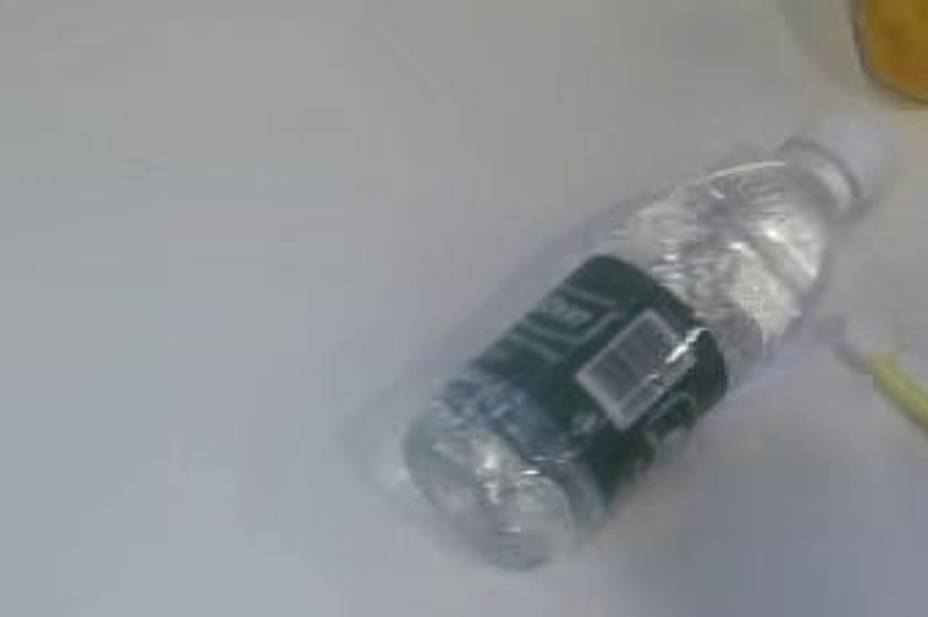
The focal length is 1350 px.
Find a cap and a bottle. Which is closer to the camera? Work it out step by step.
Cap: pixel (849, 150), depth ~ 42.4 cm
Bottle: pixel (543, 431), depth ~ 37.6 cm
Comparison: 37.6 < 42.4
Closer: bottle
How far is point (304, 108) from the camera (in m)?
0.489
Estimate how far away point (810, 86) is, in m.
0.481
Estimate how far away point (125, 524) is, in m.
0.432
